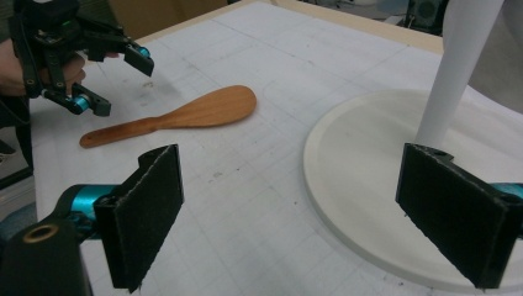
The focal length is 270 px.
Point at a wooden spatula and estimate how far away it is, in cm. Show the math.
Pixel: (222, 107)
Edge pixels: (81, 142), (254, 98)
Span in pixels = √((254 − 81)² + (142 − 98)²) = 179 px
Real span ≈ 22.0 cm
Distance from the camera = focal length × real span ÷ span in pixels = 270 × 22.0 ÷ 179 = 33.2 cm
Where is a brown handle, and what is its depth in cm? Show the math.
Pixel: (142, 126)
Edge pixels: (80, 142), (155, 123)
Span in pixels = √((155 − 80)² + (142 − 123)²) = 77 px
Real span ≈ 9.5 cm
Distance from the camera = focal length × real span ÷ span in pixels = 270 × 9.5 ÷ 77 = 33.3 cm
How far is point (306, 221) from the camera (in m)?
0.218
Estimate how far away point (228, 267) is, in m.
0.201
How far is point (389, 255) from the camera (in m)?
0.179
